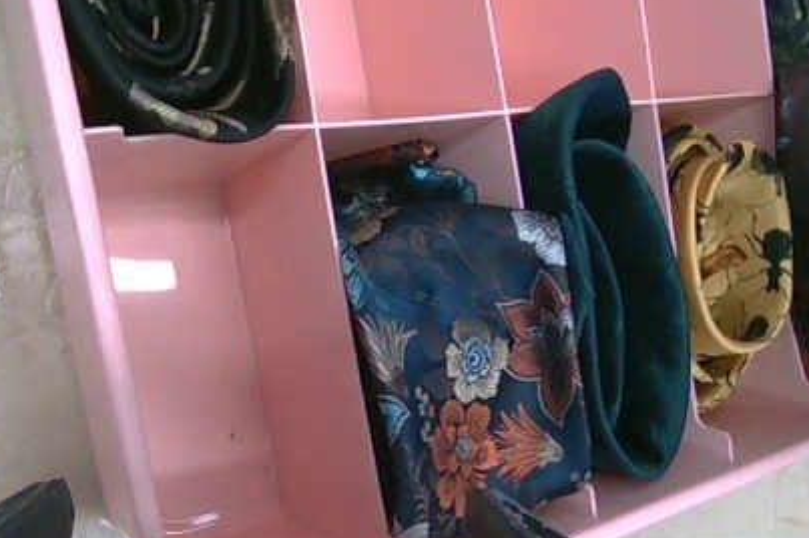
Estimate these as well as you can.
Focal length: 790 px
- how much further forward from the gripper tips to the pink tray @ <452, 7>
(1) 0.164 m
(2) 0.082 m
- (1)
- Camera view: the pink tray @ <452, 7> left or right of the gripper?
(1) left
(2) right
- (2)
